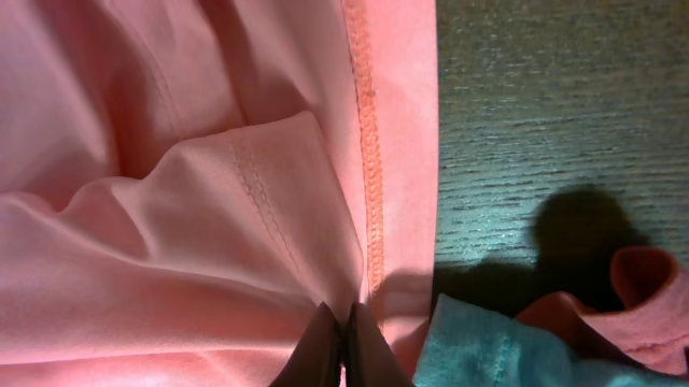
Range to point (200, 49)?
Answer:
Close to 82 millimetres.
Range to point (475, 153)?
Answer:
Close to 89 millimetres.
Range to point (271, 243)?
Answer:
Close to 98 millimetres.
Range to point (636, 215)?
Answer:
Close to 95 millimetres.
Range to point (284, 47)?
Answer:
Close to 80 millimetres.
